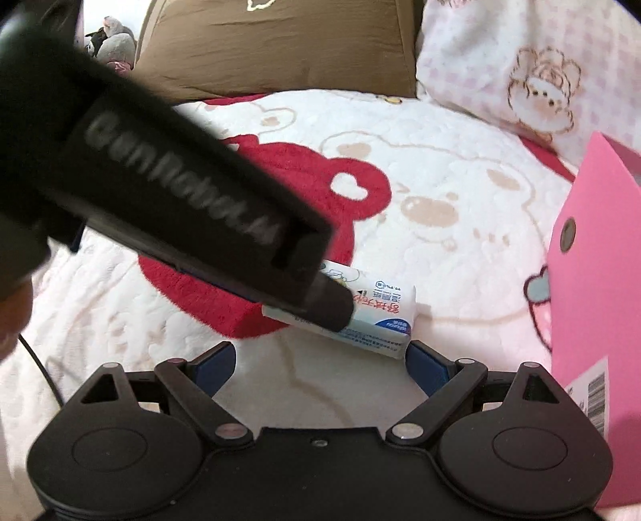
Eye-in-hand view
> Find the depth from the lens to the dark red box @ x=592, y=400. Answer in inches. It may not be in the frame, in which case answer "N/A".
N/A
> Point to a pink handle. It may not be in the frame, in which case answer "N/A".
N/A
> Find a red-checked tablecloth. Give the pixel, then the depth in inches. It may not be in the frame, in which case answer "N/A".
N/A
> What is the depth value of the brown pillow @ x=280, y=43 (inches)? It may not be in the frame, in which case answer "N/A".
13.7
